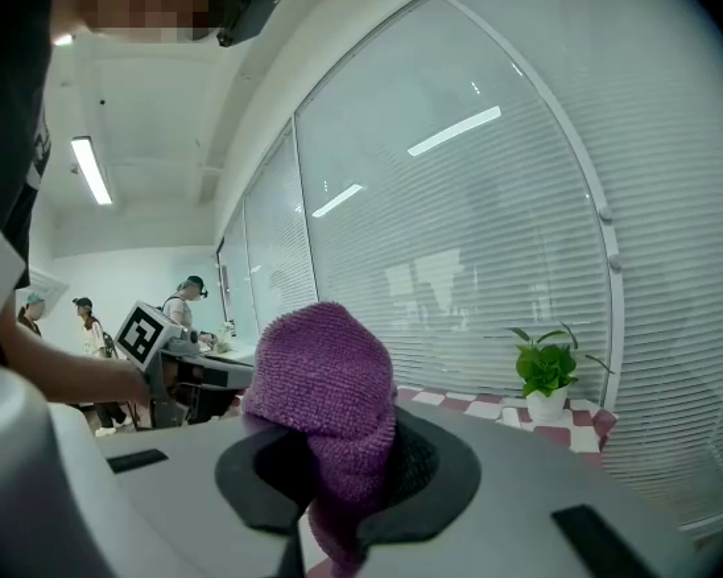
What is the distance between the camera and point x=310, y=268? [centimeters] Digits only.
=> 103.4
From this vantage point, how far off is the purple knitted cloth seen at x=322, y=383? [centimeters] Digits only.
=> 6.3
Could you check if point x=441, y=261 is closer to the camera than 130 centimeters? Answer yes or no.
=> yes
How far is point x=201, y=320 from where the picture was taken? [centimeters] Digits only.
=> 263.2
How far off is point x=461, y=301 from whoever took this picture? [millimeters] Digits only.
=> 566
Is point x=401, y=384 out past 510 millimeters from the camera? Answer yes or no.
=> yes
